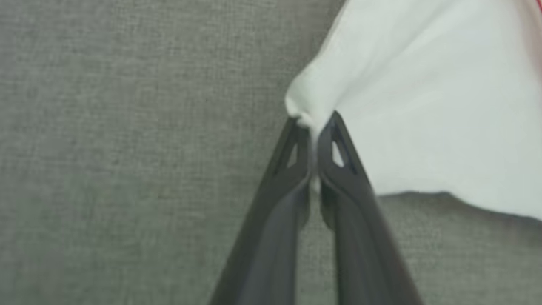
Find the depth of the surface at (128, 7). Around 140 millimetres.
Please report the distance between the lens and the surface at (238, 49). Roughly 140 millimetres.
Estimate the distance from the camera to the surface at (349, 194). Approximately 74 millimetres.
Guess how far the surface at (24, 216) is from the lens. Approximately 117 millimetres.
Quick one: depth of the surface at (362, 195)? Roughly 73 millimetres from the viewpoint.
I want to know how far the surface at (509, 114) is from the camera. About 148 millimetres from the camera.
How much distance separates the camera from the surface at (536, 127)? It's about 149 millimetres away.
